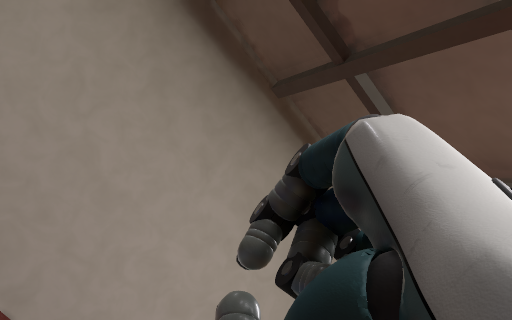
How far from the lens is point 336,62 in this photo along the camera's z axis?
530.4cm

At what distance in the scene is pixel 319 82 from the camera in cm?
571.9

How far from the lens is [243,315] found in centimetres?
15.9

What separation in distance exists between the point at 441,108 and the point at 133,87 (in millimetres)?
3637

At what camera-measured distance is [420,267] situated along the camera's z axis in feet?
0.284

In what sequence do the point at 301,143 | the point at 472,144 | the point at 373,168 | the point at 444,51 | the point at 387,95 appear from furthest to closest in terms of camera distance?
1. the point at 301,143
2. the point at 387,95
3. the point at 472,144
4. the point at 444,51
5. the point at 373,168

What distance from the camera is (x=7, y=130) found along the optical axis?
5201 mm

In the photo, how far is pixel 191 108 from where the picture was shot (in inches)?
245.39

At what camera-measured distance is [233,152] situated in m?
6.500

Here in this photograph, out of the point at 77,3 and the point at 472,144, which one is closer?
the point at 472,144

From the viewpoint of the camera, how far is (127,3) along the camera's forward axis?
588.4 cm

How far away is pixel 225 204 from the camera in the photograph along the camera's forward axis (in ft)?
21.038

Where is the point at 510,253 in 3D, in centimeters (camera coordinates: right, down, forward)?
(4.2, 1.5, 7.7)

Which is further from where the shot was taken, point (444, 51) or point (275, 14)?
point (275, 14)

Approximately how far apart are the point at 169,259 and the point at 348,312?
615.0 cm

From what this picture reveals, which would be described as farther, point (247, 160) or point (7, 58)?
point (247, 160)

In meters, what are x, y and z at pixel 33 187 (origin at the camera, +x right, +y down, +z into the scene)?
(-2.504, 0.310, 5.302)

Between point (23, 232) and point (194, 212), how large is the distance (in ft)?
6.634

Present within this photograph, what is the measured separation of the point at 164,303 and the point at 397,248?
20.496ft

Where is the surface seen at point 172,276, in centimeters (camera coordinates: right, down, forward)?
(-106.8, 149.0, 602.3)

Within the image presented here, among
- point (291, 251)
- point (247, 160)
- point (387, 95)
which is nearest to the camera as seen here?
point (291, 251)

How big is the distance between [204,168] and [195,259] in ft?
3.941

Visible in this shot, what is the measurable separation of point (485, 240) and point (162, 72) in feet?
20.393
